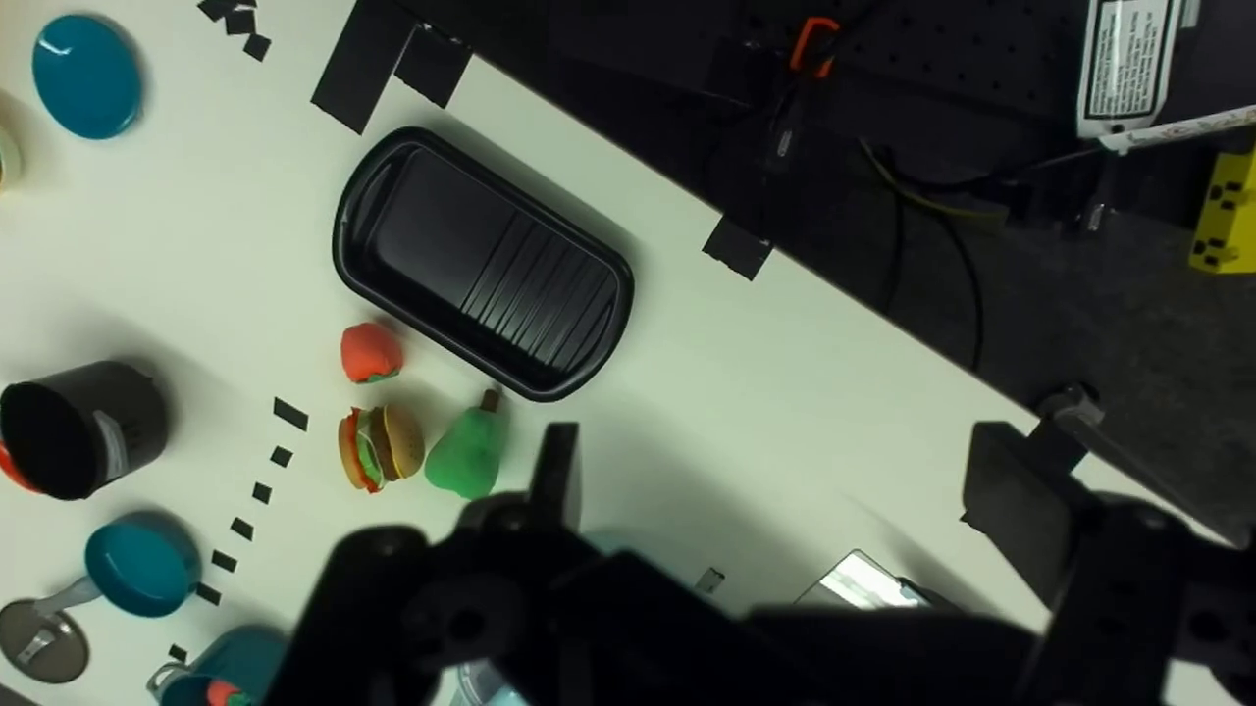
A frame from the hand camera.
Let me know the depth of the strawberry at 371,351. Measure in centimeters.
I'd say 63.9 cm.

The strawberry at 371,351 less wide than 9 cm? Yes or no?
yes

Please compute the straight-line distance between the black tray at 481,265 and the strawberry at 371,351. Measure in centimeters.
I get 12.4 cm.

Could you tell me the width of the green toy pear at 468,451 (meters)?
Approximately 0.055 m.

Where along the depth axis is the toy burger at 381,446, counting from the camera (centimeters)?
64.9 cm.

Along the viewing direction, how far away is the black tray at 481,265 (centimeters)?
It's 64.0 cm away.

